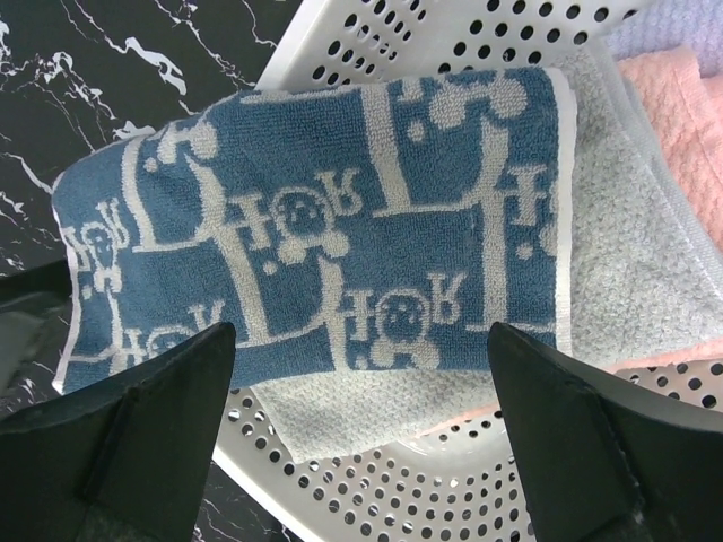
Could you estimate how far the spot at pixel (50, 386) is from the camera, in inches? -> From where the picture was taken, the spot at pixel (50, 386) is about 16.8 in away.
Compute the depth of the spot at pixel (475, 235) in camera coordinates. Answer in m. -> Relative to the camera, the spot at pixel (475, 235) sits at a depth of 0.178 m.
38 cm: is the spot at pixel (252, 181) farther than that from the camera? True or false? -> false
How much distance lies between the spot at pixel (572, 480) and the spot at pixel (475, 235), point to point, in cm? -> The spot at pixel (572, 480) and the spot at pixel (475, 235) sit about 10.5 cm from each other.
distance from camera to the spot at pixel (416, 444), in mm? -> The distance between the lens and the spot at pixel (416, 444) is 304 mm.
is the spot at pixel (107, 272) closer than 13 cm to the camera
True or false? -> false
